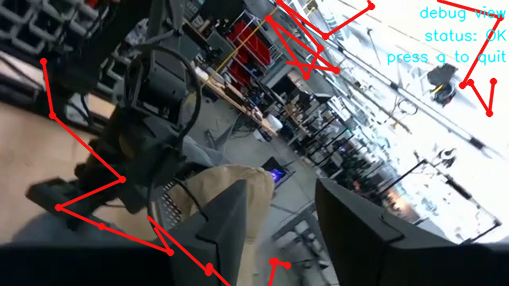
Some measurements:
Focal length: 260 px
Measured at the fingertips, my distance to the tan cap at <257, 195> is 38cm.
